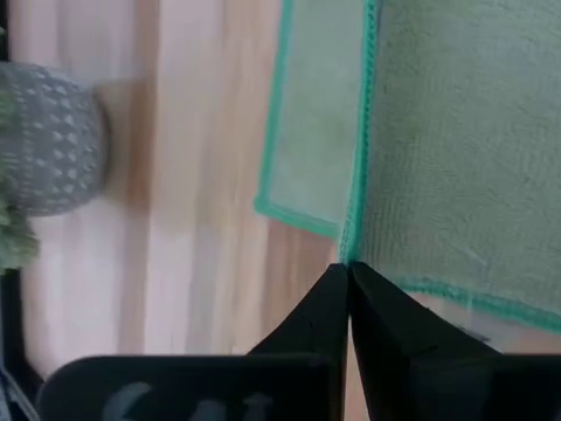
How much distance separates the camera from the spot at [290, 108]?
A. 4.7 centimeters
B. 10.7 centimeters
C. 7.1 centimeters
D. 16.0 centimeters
D. 16.0 centimeters

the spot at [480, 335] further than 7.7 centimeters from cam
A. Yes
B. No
A. Yes

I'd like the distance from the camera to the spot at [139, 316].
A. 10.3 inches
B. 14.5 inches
A. 10.3 inches

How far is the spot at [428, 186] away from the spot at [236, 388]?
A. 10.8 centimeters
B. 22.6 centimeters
A. 10.8 centimeters

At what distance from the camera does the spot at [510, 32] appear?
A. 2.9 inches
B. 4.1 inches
B. 4.1 inches

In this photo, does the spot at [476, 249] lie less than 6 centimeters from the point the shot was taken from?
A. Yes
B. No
B. No

